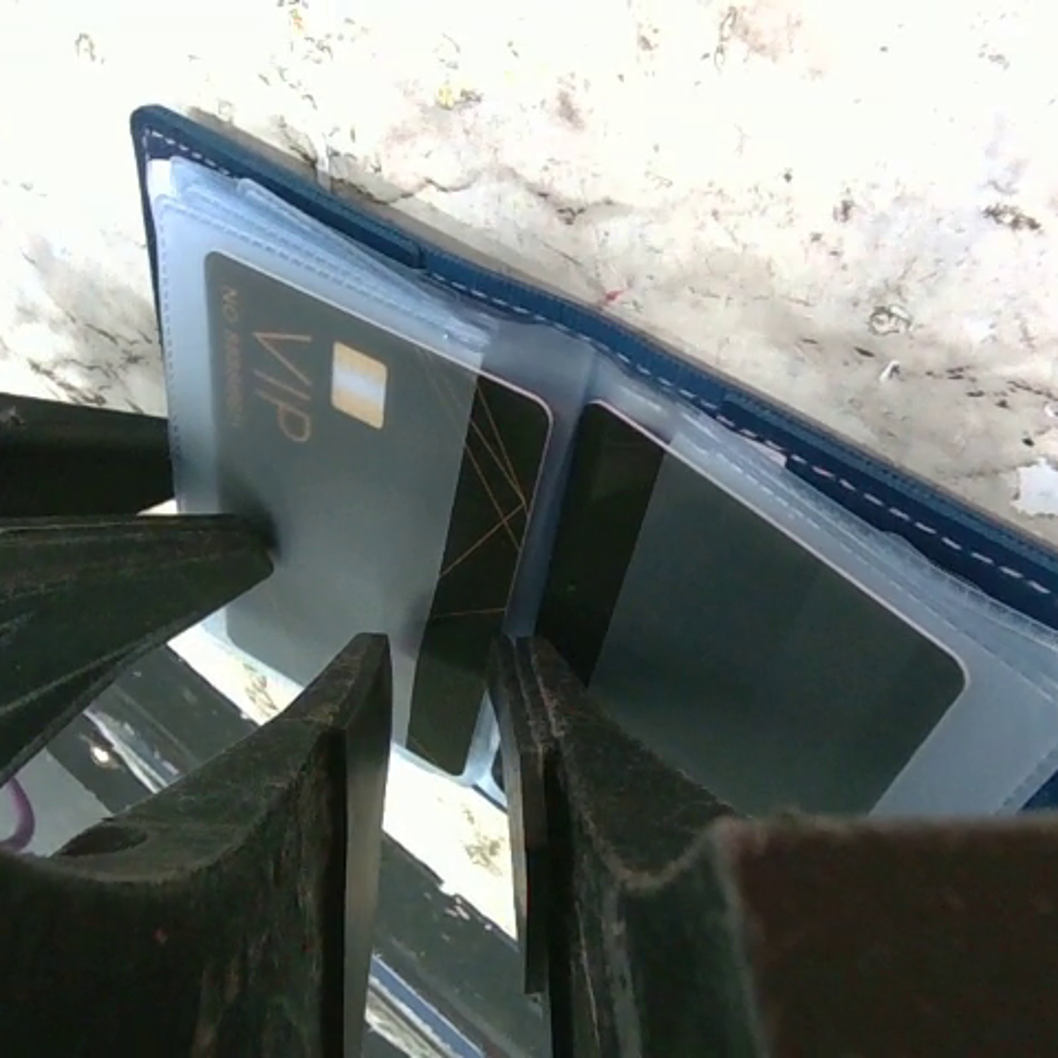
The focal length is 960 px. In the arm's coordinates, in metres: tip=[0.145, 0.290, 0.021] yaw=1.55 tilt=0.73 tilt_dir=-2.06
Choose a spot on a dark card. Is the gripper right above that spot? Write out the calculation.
Dark card: at (757, 666)
Where the gripper would land: (453, 650)
Error right in the picture ≈ 0.047 m
Error up in the picture ≈ 0.019 m
Picture right, in the arm's axes = (cos(yaw), sin(yaw)) = (cos(1.55), sin(1.55)) = (0.021, 1.000)
Picture up, in the arm's axes = (-sin(yaw), cos(yaw)) = (-1.000, 0.021)
Move = error right · picture right + error up · picture up = 0.047 · (0.021, 1.000) + 0.019 · (-1.000, 0.021) = (-0.018, 0.047) m
Target = tip + move = (0.145, 0.290) + (-0.018, 0.047) = (0.127, 0.337) m
Length of the move = √((-0.018)² + 0.047²) = 0.050 m
Lined up (within 0.02 m)? 0.050 ≥ 0.02, so no
